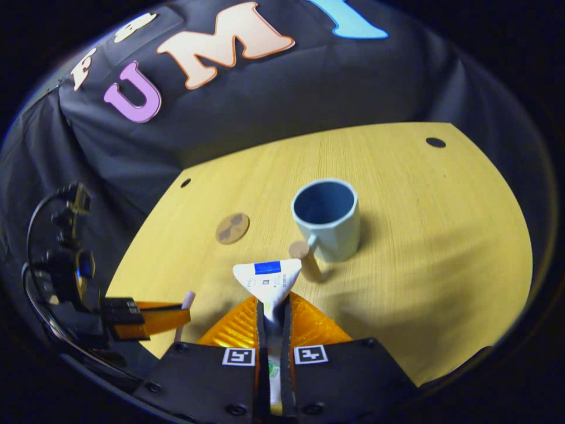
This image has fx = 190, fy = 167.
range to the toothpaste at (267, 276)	5 in
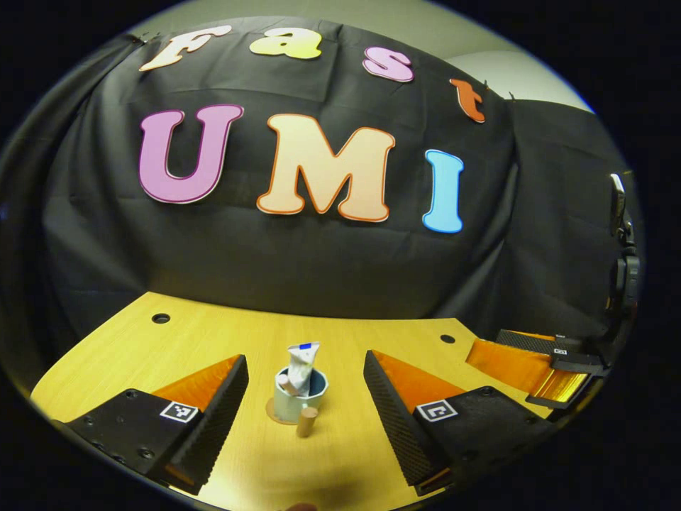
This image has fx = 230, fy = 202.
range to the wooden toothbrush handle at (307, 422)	9 in
